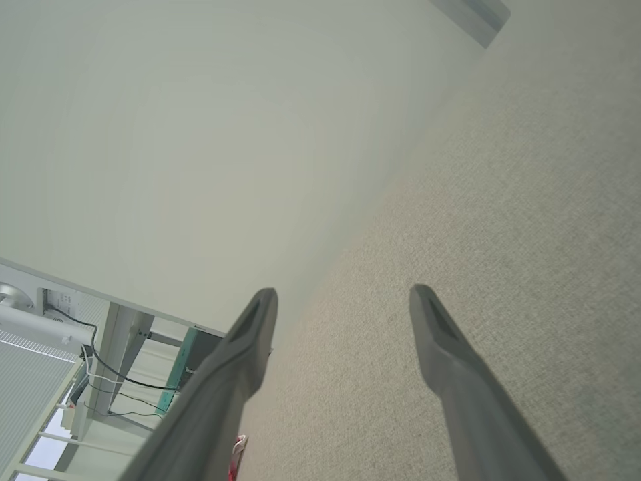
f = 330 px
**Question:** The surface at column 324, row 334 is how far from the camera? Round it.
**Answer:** Roughly 38 centimetres.

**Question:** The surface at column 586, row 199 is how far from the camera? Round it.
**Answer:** Roughly 16 centimetres.

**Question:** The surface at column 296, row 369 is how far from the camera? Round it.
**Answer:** Roughly 41 centimetres.

